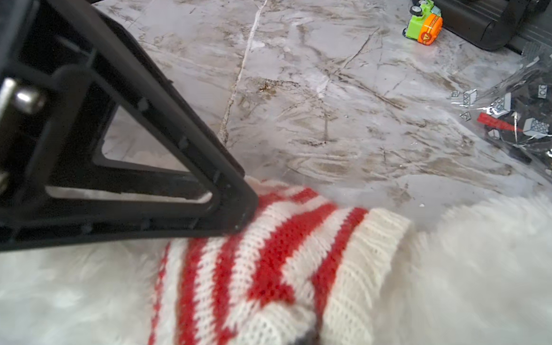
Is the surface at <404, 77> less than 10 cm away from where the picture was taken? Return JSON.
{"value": false}
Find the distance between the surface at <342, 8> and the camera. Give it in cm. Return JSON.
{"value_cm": 41.7}
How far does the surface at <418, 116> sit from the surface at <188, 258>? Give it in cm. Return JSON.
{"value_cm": 25.0}
